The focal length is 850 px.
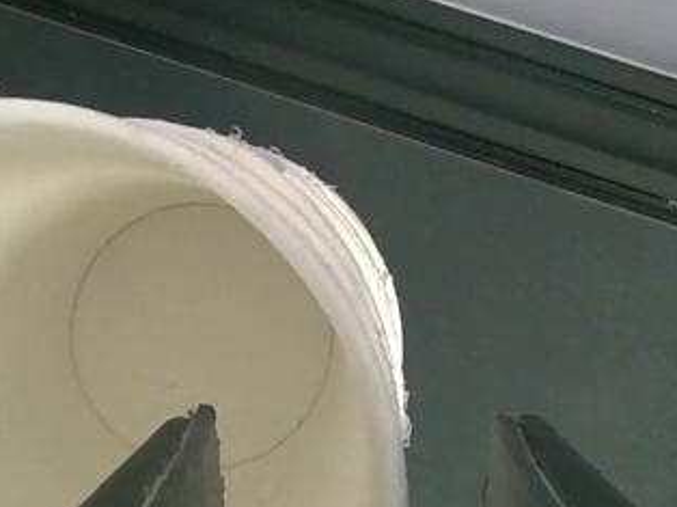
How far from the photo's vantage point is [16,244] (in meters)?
0.145

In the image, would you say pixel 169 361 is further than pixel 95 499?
Yes

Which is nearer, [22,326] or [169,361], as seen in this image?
[22,326]

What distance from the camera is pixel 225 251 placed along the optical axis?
0.623ft

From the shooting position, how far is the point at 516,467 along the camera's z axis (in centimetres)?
8.6

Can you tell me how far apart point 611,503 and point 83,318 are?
5.68 inches

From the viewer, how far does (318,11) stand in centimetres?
33.6

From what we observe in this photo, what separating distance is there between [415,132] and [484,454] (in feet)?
0.385

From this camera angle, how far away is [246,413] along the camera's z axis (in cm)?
19.2

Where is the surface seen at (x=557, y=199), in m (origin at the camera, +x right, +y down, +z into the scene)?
(0.077, -0.019, 0.298)

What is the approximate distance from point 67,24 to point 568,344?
0.216 metres

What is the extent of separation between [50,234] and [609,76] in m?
0.251

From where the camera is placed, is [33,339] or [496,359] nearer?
[33,339]

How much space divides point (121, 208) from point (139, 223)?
16mm

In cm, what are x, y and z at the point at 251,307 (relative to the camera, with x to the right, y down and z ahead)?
(-1.9, 1.2, 19.1)

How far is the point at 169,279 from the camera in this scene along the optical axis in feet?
0.626

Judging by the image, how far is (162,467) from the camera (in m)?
0.080

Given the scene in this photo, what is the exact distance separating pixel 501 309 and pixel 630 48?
11.2 cm

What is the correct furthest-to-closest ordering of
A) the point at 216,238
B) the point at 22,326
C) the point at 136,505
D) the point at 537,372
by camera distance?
the point at 537,372 > the point at 216,238 > the point at 22,326 > the point at 136,505

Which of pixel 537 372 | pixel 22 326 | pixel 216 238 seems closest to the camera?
pixel 22 326

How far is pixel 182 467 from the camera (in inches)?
3.25

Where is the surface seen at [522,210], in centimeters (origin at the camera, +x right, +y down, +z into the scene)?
(6.5, -1.6, 30.0)

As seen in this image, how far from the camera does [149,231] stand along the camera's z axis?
0.189m
